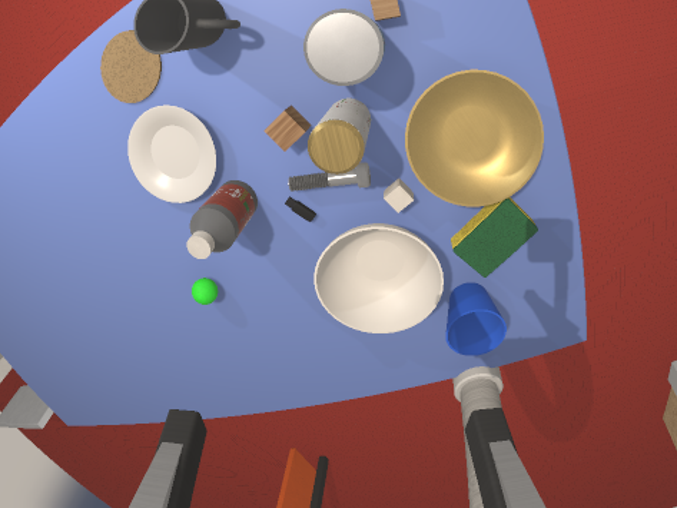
**Which of these is closer to the viewer: the cube at 385,6 or the bolt at 329,179?**
The cube.

**Looking at this photo, is the can at 339,136 farther from the camera than the block at 286,128?**
No.

**farther from camera: point 315,487 than the bottle at 221,219?**
Yes.

**I want to know how far the bowl at 474,138 is from the camera. Report lengths in cm.**
46 cm.

**Need depth of point 445,86 from the camera. Report lengths in cm.**
42 cm.

**Next: depth of point 411,488 minus depth of point 600,175. Report lengths in cm.**
116 cm.

